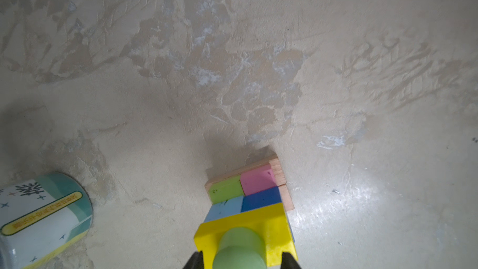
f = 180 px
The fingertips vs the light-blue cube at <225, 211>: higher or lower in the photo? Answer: Lower.
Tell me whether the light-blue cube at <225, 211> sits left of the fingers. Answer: Yes.
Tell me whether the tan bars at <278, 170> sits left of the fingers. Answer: No.
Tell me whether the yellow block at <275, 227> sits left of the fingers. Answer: No.
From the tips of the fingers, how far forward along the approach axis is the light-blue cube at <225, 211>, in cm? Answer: Around 3.8 cm.
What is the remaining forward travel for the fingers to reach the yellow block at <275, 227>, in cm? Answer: Around 1.2 cm.
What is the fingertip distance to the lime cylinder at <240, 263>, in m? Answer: Around 0.008 m.
